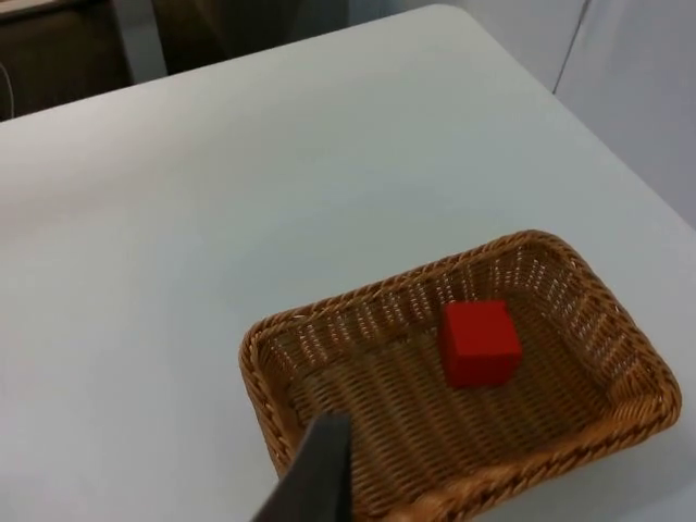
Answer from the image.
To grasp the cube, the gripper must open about 0.06 metres.
